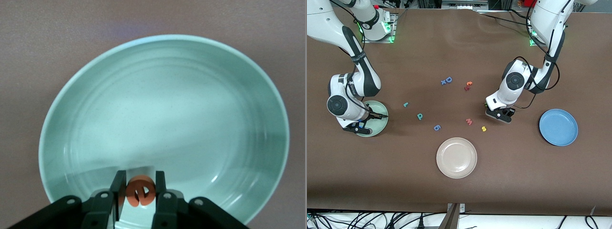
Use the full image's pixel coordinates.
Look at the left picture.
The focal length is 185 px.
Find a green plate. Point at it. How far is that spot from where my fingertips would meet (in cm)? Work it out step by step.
Where the fingertips would meet: at (141, 182), depth: about 16.4 cm
Green plate: at (166, 110), depth: about 15.5 cm
Ahead = object depth - fingertip depth = 15.5 - 16.4 = -0.9 cm
Right of the fingertips: about 2.2 cm
Down from the fingertips: about -6.4 cm
Straight-line distance = sqrt(ahead^2 + right^2 + down^2) = sqrt((-0.9)^2 + 2.2^2 + (-6.4)^2) = 6.8 cm
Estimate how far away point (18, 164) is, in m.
0.16
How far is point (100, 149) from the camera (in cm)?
15.9
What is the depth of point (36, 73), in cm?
14.1
